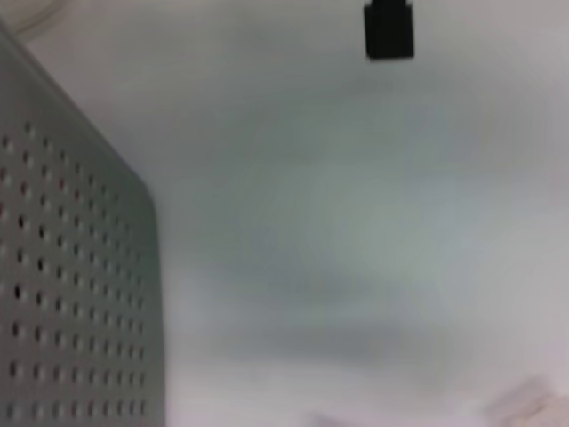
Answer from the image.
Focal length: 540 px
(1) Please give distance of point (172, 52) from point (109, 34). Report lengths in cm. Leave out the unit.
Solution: 4.4
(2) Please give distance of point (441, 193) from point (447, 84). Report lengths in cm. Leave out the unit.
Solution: 6.1
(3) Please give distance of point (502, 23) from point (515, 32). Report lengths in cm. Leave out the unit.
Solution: 0.8
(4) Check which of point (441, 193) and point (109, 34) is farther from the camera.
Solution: point (109, 34)
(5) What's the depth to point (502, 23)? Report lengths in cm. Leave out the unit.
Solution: 28.8
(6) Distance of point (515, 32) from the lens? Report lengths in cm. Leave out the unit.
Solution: 28.6
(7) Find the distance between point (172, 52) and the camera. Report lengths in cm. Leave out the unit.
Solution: 31.9
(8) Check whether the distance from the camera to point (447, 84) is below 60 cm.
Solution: Yes
